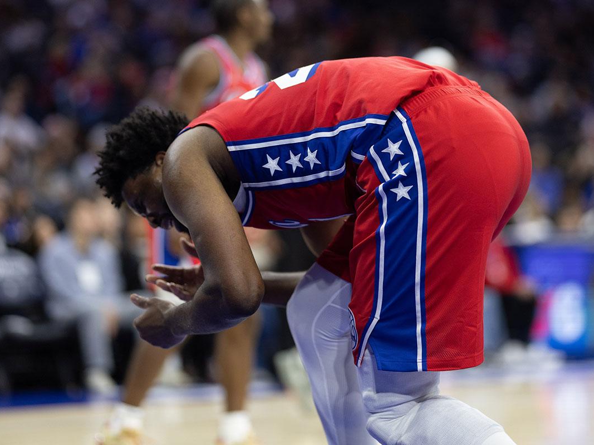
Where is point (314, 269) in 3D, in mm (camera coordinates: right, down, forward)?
(52, 136, 4649)

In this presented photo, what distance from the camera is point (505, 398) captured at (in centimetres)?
1087

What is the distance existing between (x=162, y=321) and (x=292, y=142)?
67cm

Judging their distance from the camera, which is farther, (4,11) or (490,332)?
(4,11)

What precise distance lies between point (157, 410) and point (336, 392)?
600 centimetres

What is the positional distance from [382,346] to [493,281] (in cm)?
1036

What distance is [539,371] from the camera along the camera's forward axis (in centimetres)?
1356

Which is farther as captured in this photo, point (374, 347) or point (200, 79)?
point (200, 79)

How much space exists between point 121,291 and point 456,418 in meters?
9.92

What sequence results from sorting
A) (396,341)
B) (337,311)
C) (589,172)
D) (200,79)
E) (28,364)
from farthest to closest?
(589,172), (28,364), (200,79), (337,311), (396,341)

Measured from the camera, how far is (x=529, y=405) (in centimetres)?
1020

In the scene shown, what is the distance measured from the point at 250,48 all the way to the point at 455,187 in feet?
14.3

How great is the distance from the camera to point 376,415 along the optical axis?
3887 millimetres

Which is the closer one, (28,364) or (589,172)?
(28,364)

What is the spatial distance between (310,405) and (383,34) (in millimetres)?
15232

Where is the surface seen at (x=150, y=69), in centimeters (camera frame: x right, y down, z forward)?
(-195, -204, 2131)

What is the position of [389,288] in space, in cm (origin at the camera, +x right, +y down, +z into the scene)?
(21, 15, 367)

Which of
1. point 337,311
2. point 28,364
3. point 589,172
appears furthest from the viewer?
point 589,172

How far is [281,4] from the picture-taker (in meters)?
26.2

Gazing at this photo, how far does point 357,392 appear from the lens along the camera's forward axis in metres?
4.57

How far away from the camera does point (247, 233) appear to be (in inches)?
335

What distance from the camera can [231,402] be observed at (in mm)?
7007

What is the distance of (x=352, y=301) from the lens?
3.87m
